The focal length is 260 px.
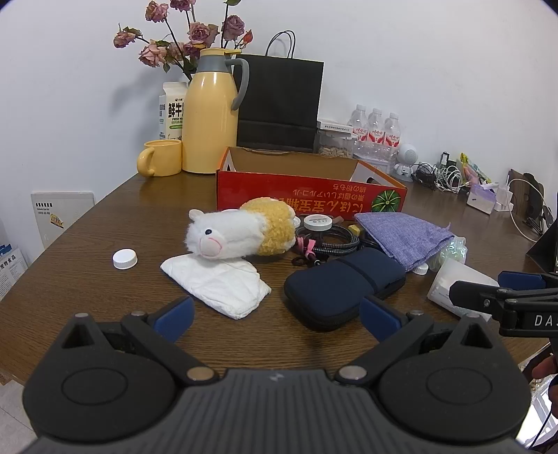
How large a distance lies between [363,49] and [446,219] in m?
0.62

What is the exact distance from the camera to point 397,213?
38.7 cm

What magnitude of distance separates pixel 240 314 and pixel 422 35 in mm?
1077

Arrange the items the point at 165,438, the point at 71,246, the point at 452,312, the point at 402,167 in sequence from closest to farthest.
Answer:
the point at 165,438 < the point at 452,312 < the point at 71,246 < the point at 402,167

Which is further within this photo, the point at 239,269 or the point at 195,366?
the point at 239,269

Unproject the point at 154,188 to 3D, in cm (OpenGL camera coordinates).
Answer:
(-25.6, 9.3, -49.4)

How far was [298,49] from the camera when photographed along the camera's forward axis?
68.8 centimetres

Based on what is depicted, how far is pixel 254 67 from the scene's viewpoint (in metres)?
0.63

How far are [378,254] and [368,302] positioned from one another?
0.18 meters

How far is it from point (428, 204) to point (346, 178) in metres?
0.24

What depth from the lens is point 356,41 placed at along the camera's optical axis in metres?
0.67

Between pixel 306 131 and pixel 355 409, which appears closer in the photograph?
pixel 355 409

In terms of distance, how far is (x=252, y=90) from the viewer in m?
0.66

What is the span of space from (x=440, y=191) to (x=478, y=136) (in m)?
0.41

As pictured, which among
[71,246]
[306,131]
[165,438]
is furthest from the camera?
[306,131]

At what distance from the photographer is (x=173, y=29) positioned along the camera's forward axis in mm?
614

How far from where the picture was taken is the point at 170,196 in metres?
0.46

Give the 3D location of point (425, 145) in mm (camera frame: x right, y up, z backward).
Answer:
(573, 341, -852)

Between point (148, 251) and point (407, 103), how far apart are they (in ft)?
3.07

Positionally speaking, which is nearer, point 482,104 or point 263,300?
point 263,300

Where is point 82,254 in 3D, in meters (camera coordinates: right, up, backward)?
(-0.249, -0.027, -0.264)

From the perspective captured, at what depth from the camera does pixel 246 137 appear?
27.96 inches

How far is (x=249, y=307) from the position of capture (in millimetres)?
224
